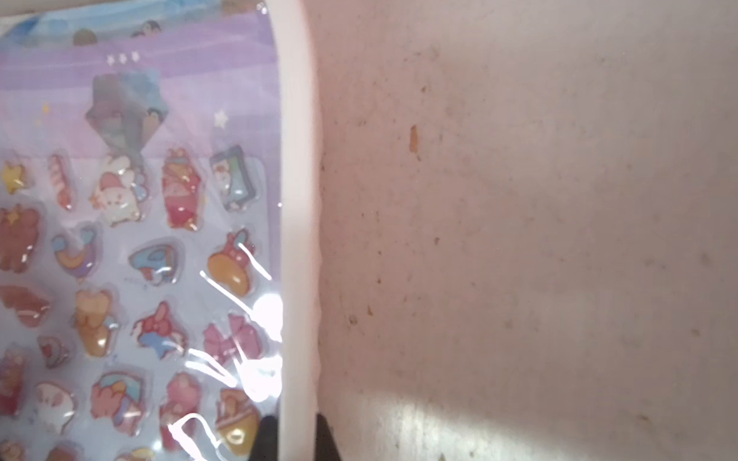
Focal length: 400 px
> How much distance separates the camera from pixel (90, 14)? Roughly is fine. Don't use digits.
Ninety-nine millimetres
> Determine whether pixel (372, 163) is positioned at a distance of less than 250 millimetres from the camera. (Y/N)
Y
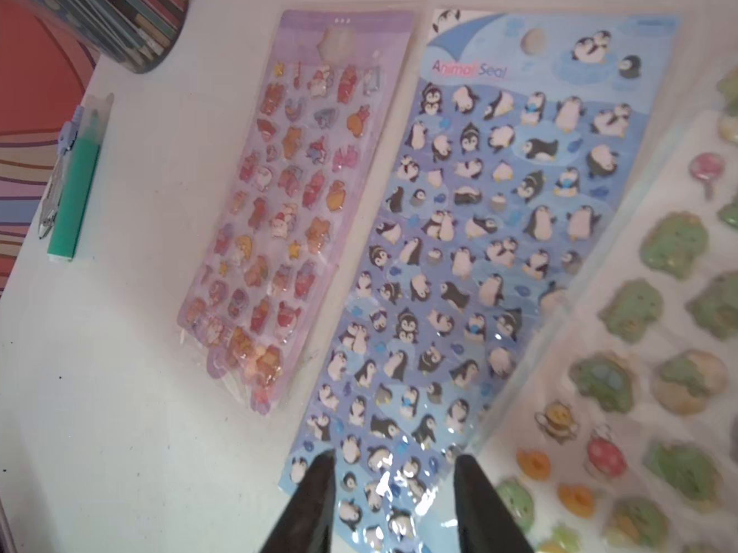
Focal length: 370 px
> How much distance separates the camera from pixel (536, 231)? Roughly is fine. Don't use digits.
One hundred thirty-eight millimetres
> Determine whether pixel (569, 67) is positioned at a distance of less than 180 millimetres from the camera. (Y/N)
Y
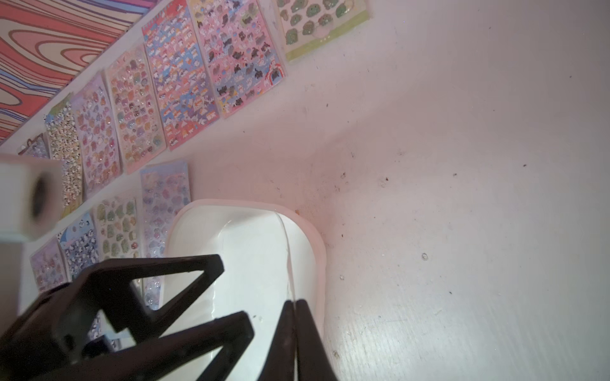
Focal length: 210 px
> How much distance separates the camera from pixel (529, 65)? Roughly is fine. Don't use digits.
One hundred eighty-three millimetres
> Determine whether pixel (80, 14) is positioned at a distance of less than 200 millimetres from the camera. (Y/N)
N
